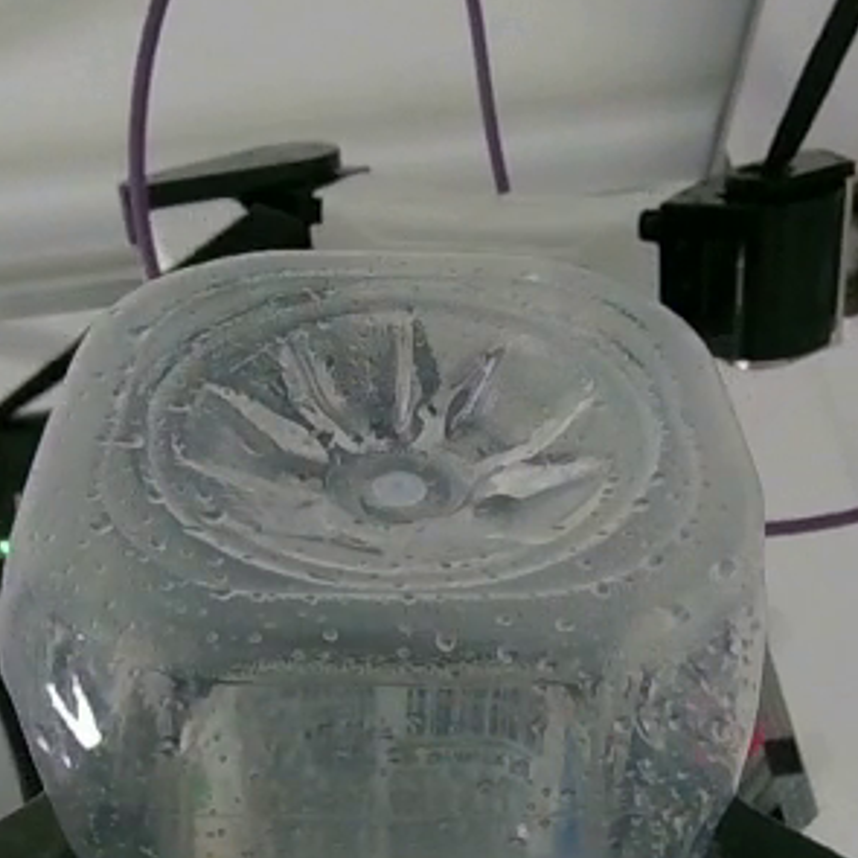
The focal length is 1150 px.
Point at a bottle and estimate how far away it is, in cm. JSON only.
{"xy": [382, 647], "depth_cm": 8.1}
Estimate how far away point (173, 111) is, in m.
0.804
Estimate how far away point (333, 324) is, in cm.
10.0
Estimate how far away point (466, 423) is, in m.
0.098
